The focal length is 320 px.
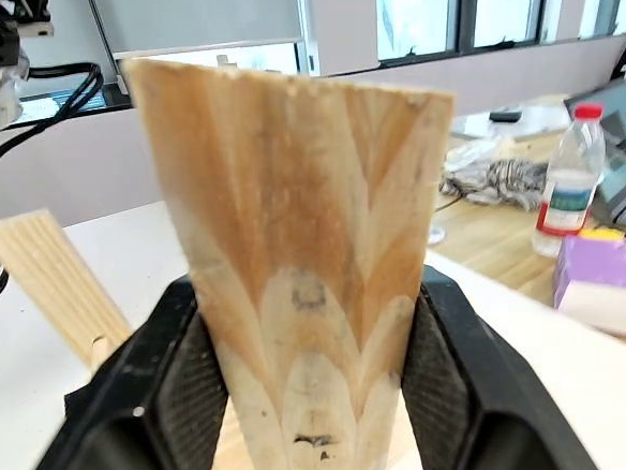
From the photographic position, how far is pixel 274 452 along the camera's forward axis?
0.265ft

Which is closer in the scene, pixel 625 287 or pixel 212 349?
pixel 212 349

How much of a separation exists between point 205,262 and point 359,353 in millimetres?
35

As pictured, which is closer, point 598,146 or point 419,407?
point 419,407

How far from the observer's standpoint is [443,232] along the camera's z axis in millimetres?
624

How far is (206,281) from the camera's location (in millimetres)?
60

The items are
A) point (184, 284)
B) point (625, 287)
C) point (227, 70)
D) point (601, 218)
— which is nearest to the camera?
point (227, 70)

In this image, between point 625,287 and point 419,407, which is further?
point 625,287

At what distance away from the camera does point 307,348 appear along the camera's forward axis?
0.206ft

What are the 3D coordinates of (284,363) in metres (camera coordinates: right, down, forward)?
(-0.006, 0.026, 0.064)

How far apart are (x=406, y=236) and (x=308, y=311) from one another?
2.3 cm

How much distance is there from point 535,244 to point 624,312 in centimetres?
20.8

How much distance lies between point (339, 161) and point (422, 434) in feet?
0.18

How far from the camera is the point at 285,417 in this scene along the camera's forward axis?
0.07 meters

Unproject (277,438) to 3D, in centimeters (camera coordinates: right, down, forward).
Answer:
(-0.9, 5.0, 7.7)

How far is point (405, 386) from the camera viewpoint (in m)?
0.07

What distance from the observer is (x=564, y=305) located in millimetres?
375

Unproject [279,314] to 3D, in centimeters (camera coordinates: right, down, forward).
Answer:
(-0.6, 1.5, 6.0)

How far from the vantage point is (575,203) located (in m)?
0.47

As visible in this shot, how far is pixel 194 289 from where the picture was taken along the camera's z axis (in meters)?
0.06

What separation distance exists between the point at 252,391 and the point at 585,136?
1.813 ft

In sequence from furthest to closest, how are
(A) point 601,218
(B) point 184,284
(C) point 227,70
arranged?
1. (A) point 601,218
2. (B) point 184,284
3. (C) point 227,70

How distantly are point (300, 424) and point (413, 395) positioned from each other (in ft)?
0.09
